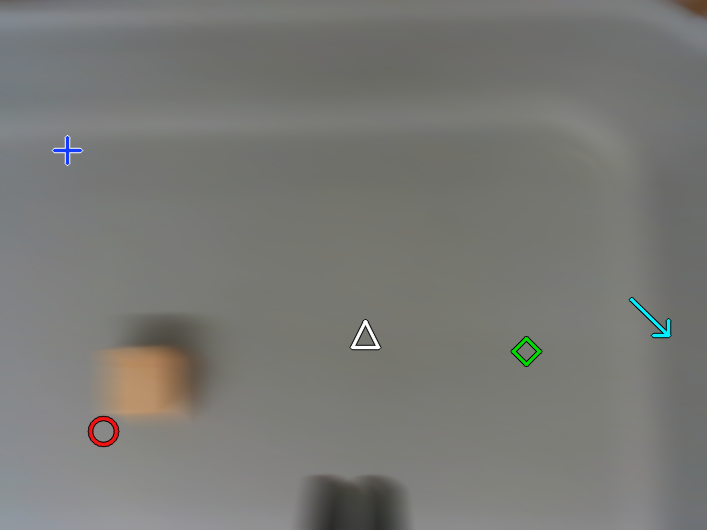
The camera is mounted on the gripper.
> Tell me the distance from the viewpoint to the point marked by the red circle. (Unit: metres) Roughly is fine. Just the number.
0.49
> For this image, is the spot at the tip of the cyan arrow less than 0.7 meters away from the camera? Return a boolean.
True
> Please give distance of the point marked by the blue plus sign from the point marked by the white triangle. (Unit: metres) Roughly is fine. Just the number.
0.26
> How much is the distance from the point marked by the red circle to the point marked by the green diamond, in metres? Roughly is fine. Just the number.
0.31
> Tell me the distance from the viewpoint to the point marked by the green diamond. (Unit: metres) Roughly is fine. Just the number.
0.50
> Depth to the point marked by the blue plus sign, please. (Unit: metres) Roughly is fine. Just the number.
0.50
